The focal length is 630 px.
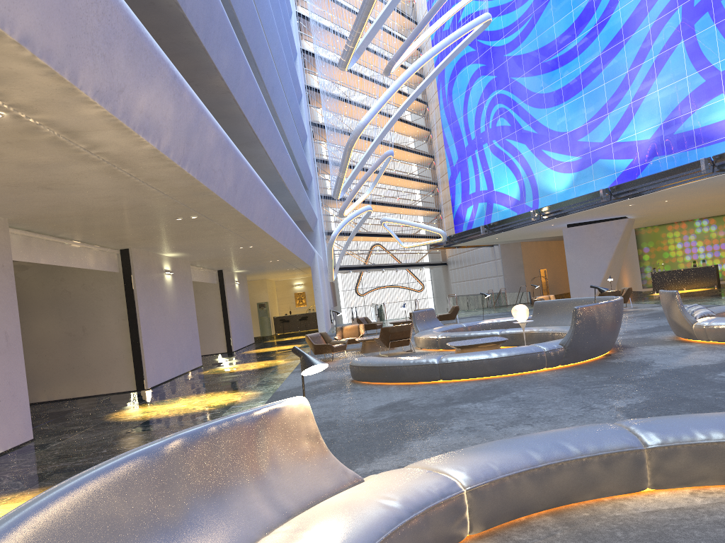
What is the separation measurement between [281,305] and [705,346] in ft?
111

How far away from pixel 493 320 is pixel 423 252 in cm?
3747

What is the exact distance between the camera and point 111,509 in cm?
254

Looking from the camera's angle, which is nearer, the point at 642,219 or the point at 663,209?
the point at 663,209

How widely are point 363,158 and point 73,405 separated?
17820 millimetres

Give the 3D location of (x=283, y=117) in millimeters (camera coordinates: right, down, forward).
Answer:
(-3026, -6724, 24051)

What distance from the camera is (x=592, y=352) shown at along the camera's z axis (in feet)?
35.1

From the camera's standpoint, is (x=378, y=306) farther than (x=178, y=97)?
Yes

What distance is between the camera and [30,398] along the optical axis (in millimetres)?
15057

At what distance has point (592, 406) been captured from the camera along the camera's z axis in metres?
7.20

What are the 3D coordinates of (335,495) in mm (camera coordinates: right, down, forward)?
(-165, 1226, 3796)

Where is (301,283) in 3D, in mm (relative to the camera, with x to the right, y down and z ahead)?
(-4176, -666, 42792)

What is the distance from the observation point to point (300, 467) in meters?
3.74

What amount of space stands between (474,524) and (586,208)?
25.9 m

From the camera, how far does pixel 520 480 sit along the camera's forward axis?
3961mm

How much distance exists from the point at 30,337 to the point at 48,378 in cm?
108

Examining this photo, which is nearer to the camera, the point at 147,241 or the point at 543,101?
the point at 147,241

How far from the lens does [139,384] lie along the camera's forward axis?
15.0m

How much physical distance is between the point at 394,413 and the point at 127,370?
30.0ft

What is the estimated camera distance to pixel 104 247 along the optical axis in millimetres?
14188

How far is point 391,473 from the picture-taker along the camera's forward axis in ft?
13.1

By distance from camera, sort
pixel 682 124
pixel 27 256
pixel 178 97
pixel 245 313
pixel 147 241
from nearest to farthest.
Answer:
pixel 178 97 → pixel 27 256 → pixel 147 241 → pixel 682 124 → pixel 245 313

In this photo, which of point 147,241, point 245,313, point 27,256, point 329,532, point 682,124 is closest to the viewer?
point 329,532
